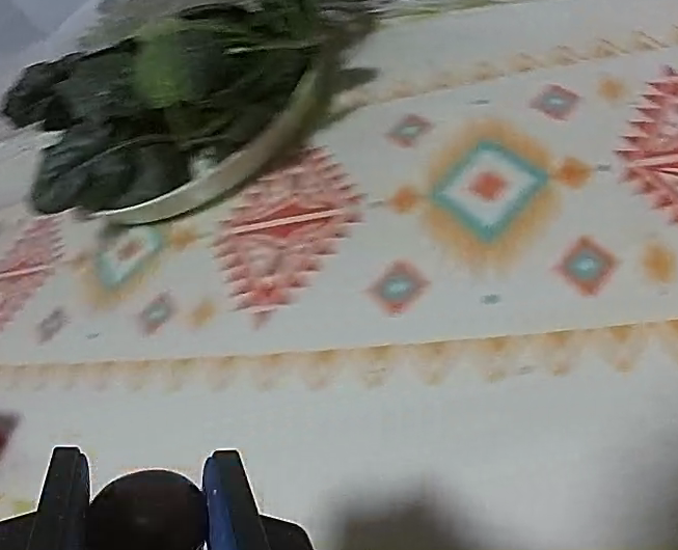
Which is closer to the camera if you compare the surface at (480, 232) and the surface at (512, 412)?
the surface at (512, 412)
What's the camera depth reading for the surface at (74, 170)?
11.7 inches
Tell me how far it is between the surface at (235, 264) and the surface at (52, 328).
4.3 inches
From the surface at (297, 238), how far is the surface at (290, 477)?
4.3 inches
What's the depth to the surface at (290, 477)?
8.0 inches
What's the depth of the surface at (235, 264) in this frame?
11.0 inches
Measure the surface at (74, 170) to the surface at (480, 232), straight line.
7.8 inches
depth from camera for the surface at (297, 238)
10.8 inches
